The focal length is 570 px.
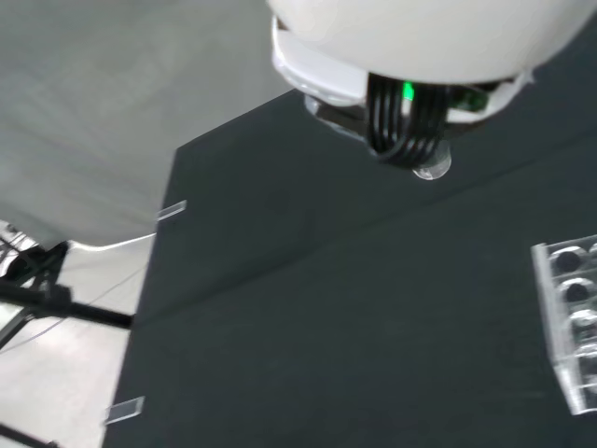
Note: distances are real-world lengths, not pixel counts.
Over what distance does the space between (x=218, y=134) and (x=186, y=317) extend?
0.329 meters

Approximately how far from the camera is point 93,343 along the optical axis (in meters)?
1.778

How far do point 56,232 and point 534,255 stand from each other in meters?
1.097

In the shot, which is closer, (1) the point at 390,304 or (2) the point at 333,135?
(1) the point at 390,304

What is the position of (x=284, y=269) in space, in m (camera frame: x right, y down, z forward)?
(-0.018, 0.046, 0.582)

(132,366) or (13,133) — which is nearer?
(132,366)

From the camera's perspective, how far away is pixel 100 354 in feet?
5.688

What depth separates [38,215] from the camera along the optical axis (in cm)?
123.1

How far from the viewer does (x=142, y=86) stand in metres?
0.981

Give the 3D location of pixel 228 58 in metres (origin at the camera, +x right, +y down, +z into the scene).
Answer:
(-0.120, -0.273, 0.938)

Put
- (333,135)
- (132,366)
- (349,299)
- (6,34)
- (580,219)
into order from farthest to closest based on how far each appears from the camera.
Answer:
(6,34) → (333,135) → (132,366) → (349,299) → (580,219)

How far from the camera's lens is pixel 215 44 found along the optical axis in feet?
3.018

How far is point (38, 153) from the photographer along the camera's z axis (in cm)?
110.2

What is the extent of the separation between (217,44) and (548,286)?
72.2 centimetres

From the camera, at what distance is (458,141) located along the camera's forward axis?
0.576m

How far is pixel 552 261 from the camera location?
1.244ft

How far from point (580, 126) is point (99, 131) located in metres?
0.831
